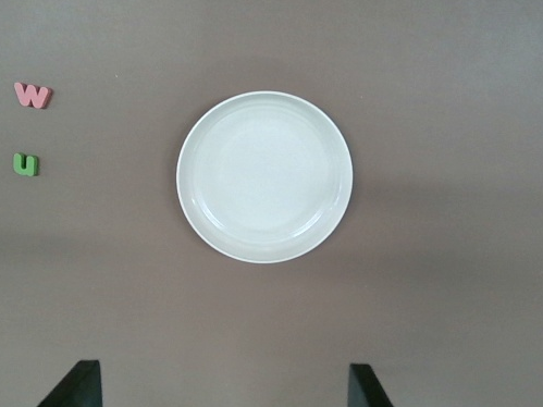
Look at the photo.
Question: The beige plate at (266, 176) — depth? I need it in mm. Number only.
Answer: 497

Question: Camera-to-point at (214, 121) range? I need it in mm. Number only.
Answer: 469

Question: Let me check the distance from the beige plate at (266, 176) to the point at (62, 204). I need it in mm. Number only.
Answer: 246

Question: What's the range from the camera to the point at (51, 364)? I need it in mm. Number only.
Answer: 549

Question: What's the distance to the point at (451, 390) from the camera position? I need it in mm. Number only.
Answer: 582

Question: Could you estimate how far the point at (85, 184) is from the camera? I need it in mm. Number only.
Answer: 491

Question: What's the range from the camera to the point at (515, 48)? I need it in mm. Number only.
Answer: 476

